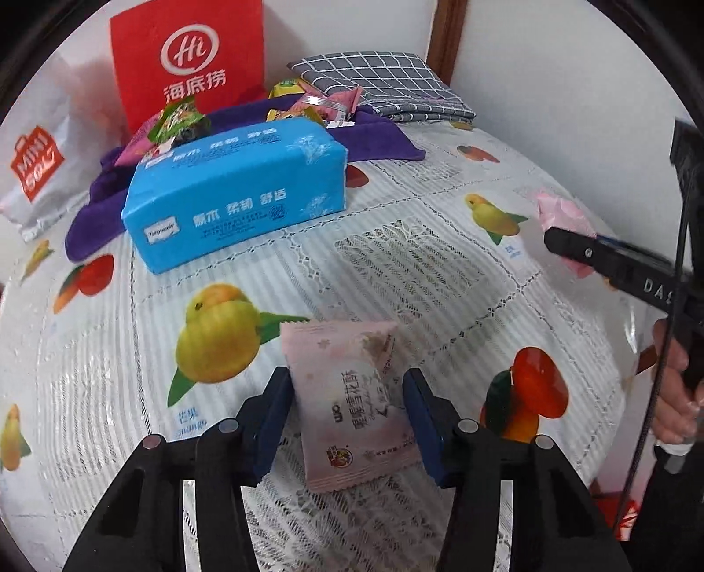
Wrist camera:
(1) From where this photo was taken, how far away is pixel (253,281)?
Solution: 159mm
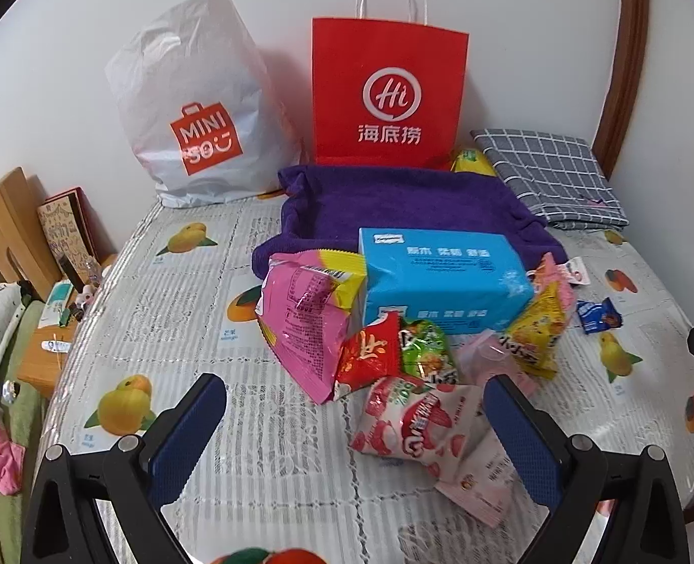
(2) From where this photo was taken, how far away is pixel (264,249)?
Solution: 308mm
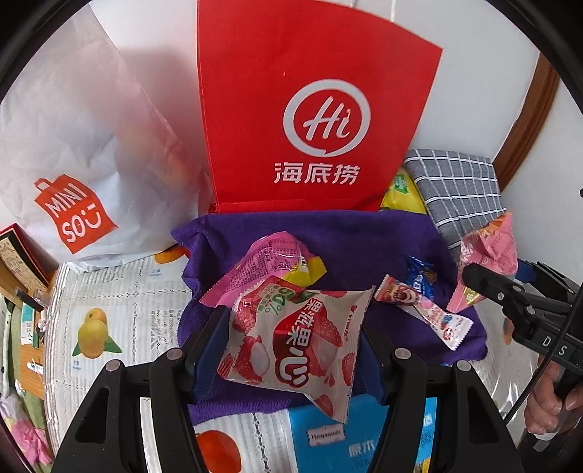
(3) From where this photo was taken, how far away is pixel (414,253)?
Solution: 280mm
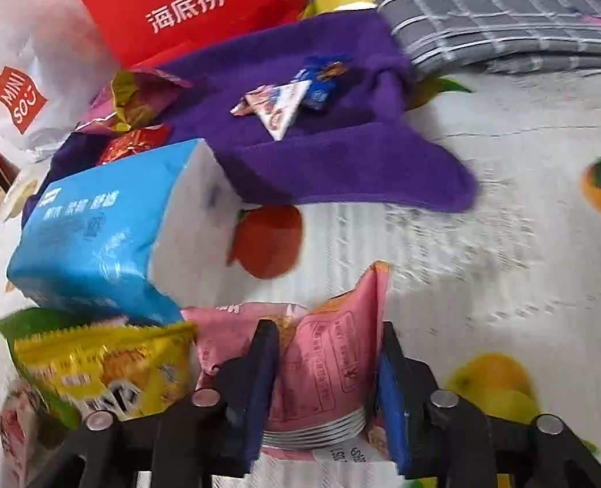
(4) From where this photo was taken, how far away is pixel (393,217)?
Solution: 182mm
